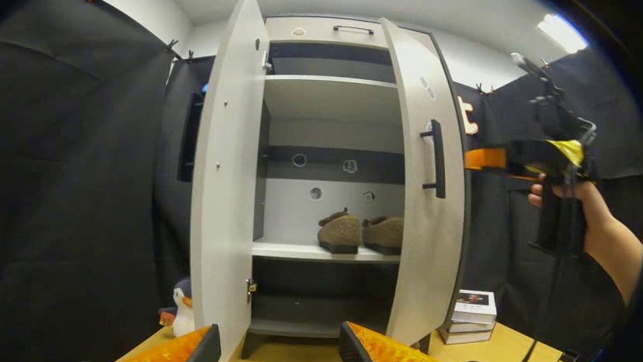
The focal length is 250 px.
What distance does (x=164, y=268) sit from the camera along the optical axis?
0.81 metres

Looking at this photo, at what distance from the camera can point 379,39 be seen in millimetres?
584

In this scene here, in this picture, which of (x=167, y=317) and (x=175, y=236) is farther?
(x=175, y=236)

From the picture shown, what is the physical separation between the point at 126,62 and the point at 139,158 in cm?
49.3

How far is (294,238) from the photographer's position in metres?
0.77

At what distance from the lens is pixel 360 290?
0.73m

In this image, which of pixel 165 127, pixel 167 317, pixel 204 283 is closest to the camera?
pixel 204 283

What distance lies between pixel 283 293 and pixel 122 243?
62.6 cm

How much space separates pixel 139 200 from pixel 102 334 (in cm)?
61.3

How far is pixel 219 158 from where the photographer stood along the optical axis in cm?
29.3

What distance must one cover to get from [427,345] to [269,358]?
1.442 feet

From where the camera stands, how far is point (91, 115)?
54.7cm

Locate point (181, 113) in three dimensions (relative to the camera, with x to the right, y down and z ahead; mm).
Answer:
(-591, -359, 930)

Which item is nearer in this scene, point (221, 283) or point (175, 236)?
point (221, 283)

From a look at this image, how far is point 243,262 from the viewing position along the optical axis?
0.42 meters

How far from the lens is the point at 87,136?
0.54 m

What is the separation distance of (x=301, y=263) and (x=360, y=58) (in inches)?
28.72

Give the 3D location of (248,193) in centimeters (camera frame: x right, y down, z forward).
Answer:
(-13.8, 2.6, 45.9)

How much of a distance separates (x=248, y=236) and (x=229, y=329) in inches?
8.13

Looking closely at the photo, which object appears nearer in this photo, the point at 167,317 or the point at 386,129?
the point at 167,317

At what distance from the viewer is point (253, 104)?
18.08 inches

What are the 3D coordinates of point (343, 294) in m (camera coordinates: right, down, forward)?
(0.080, 0.406, 0.714)

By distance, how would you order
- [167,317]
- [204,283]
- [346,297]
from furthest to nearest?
[346,297] > [167,317] > [204,283]
